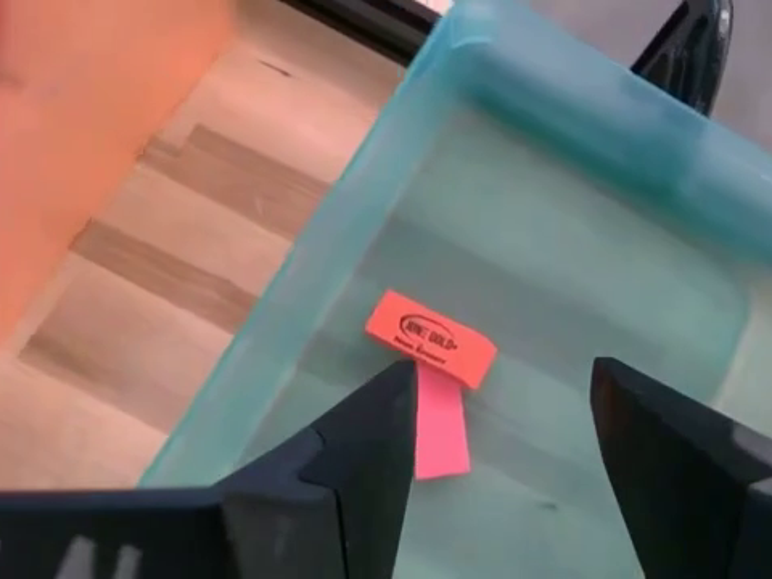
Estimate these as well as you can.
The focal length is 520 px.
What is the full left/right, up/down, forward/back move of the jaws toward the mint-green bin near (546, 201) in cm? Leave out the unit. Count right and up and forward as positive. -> 2.7, 1.0, 14.0
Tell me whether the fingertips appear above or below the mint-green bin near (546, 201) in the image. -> below
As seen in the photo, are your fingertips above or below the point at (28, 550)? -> above
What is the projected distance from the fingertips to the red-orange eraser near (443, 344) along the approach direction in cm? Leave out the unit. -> 8.9
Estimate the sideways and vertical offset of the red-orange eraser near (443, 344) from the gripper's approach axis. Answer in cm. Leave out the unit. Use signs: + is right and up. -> -1.8, -3.7
